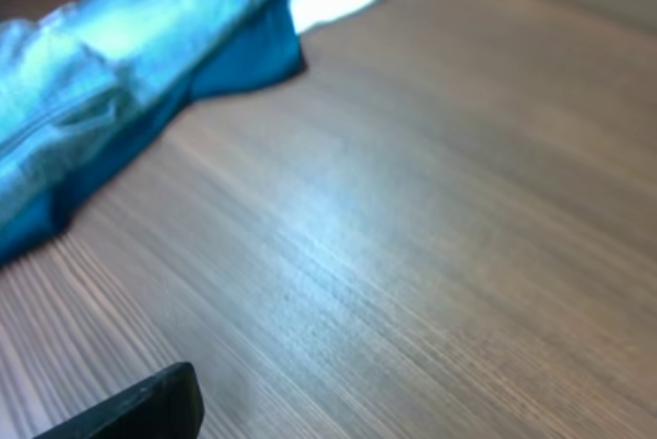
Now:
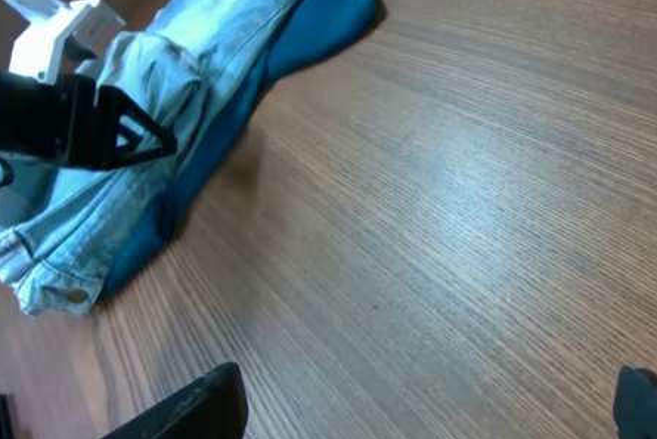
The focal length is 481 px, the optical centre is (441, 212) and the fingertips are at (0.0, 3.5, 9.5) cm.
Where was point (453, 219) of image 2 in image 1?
[357, 235]
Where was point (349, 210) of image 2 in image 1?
[264, 220]
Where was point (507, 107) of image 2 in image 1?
[404, 158]
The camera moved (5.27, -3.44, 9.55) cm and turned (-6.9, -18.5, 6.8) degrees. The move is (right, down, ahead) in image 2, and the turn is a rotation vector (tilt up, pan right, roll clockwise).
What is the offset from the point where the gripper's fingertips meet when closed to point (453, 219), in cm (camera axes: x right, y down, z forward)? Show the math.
In image 1: (357, 235)
Lens distortion: small
With the camera's turn undone = (357, 235) rotated by (6.9, 18.5, -6.8) degrees = (513, 177)
Parallax in x = 513 - 453 = 60 px
Pixels from centre = 513 - 441 = 72 px
Depth = (focal length · move right - pixels from centre · move ahead) / parallax = (481 · 5.27 - 72 · 9.55) / 60 = (2534.87 - 687.6) / 60 = 1847.27 / 60 = 30.8 cm
Right of the camera = (x - centre x) · depth / focal length = (453 - 441) · 30.8 / 481 = 0.8 cm
Down from the camera = (y - centre y) · depth / focal length = (219 - 212) · 30.8 / 481 = 0.4 cm
Offset = (right, down, depth) - fingertips = (0.8, 0.4, 30.8) - (0.0, 3.5, 9.5) = (0.8, -3.1, 21.3) cm
Between the fingers? no
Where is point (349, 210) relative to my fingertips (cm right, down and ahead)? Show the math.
In image 1: (264, 220)
Lens distortion: small
With the camera's turn undone = (264, 220) rotated by (6.9, 18.5, -6.8) degrees = (425, 174)
Parallax in x = 425 - 349 = 76 px
Pixels from centre = 425 - 441 = -16 px
Depth = (focal length · move right - pixels from centre · move ahead) / parallax = (481 · 5.27 - (-16) · 9.55) / 76 = (2534.87 - (-152.8)) / 76 = 2687.67 / 76 = 35.4 cm
Right of the camera = (x - centre x) · depth / focal length = (349 - 441) · 35.4 / 481 = -6.8 cm
Down from the camera = (y - centre y) · depth / focal length = (210 - 212) · 35.4 / 481 = -0.1 cm
Offset = (right, down, depth) - fingertips = (-6.8, -0.1, 35.4) - (0.0, 3.5, 9.5) = (-6.8, -3.6, 25.9) cm
Between the fingers? no
